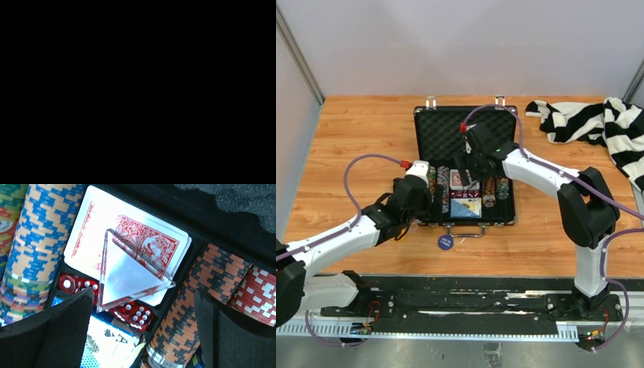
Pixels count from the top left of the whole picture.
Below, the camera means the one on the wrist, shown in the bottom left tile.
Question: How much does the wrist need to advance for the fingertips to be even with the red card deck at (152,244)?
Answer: 3.9 cm

